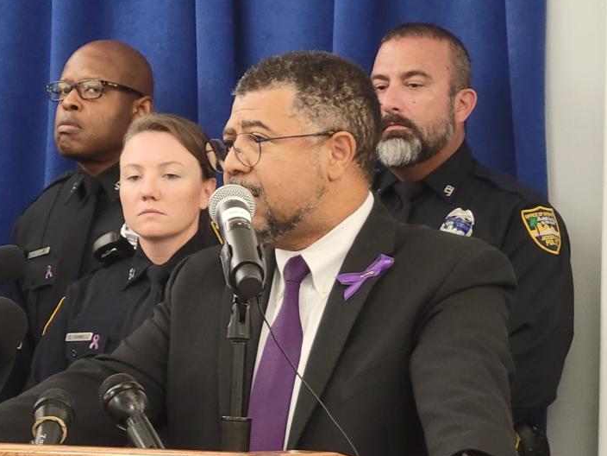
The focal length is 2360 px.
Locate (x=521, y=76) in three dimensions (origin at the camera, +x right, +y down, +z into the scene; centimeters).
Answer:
(66, -46, 714)

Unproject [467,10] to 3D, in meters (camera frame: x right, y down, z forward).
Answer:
(0.52, -0.69, 7.54)

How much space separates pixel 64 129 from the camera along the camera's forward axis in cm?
788

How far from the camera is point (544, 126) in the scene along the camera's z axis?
7.10 meters

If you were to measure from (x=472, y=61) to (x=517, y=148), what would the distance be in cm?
48

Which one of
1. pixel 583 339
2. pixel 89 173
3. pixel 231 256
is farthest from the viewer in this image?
pixel 89 173

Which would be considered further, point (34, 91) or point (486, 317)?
point (34, 91)

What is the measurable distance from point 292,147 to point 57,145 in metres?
2.94

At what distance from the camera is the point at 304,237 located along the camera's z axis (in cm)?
509

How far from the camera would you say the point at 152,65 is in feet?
27.5

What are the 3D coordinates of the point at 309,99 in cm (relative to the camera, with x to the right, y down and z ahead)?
(1, -28, 524)

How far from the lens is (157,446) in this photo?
3.38 meters

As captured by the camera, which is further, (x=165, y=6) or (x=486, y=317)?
(x=165, y=6)

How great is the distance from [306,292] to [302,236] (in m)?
0.22

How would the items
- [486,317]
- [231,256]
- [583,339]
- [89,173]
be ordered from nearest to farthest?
[231,256] → [486,317] → [583,339] → [89,173]

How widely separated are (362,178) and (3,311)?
180cm

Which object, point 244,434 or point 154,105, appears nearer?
point 244,434

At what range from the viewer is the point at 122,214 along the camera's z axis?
779 cm

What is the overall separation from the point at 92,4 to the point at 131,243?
151cm

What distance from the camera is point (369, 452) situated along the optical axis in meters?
4.46

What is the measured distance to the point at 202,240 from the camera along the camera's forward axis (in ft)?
22.4

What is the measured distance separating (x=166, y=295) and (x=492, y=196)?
1.91 metres

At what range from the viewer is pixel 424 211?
713cm
